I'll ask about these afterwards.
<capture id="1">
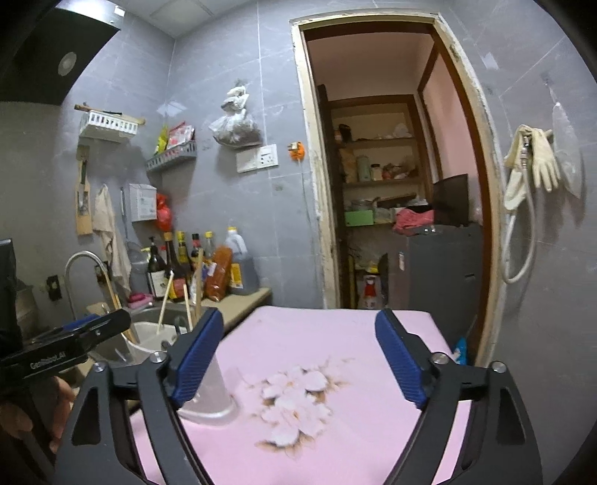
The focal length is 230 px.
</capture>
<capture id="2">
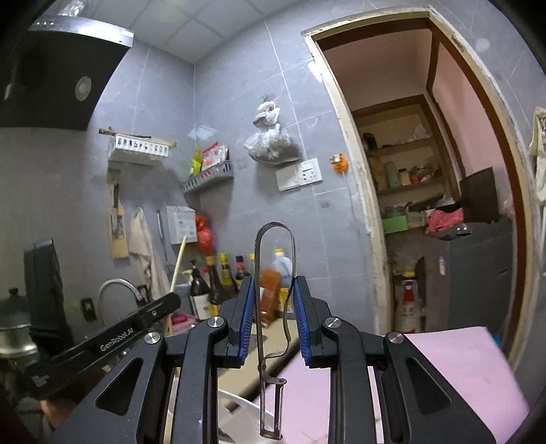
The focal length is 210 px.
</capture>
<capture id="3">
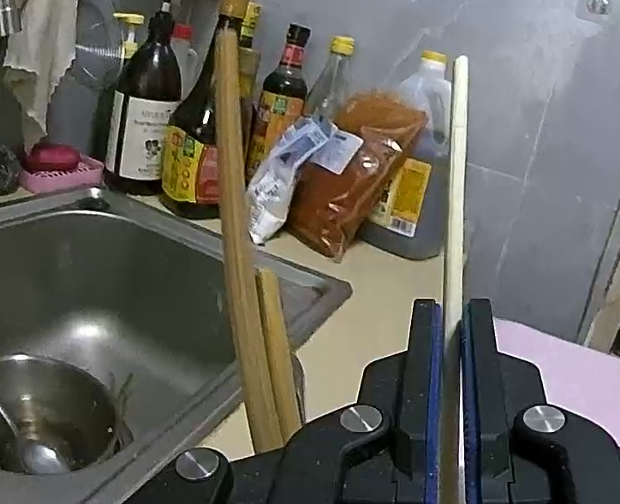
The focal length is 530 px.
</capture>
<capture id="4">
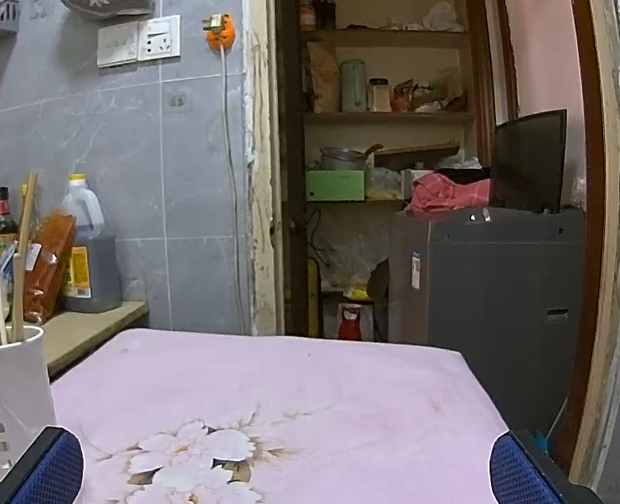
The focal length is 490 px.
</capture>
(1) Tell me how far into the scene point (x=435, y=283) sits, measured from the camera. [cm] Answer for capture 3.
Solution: 58.7 centimetres.
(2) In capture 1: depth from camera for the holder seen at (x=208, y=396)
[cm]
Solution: 23.6 centimetres.
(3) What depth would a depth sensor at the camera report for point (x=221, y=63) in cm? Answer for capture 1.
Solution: 80.9 centimetres.
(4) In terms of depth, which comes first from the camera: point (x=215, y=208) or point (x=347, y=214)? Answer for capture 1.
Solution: Point (x=215, y=208).
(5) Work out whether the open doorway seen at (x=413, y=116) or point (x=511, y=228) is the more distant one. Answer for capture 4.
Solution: The open doorway seen at (x=413, y=116).
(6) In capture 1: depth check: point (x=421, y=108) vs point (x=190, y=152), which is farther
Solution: Point (x=421, y=108).
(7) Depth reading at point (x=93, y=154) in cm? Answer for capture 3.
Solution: 71.0 centimetres.
